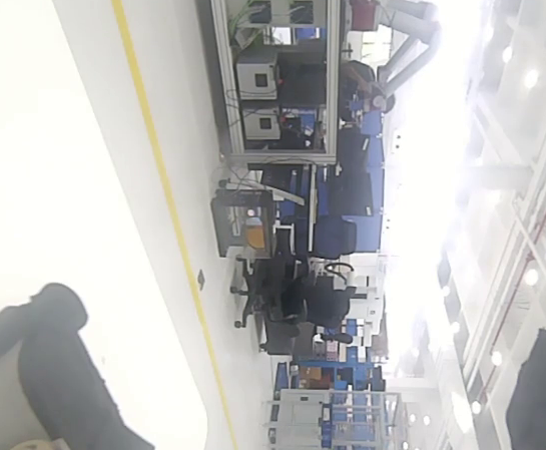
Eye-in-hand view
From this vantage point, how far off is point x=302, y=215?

4.02 m

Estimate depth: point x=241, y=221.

3.62 m

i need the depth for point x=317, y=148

3.75 m

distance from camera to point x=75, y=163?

0.50 m

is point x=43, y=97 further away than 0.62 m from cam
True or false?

False

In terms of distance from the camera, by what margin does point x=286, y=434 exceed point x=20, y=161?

5.49 m

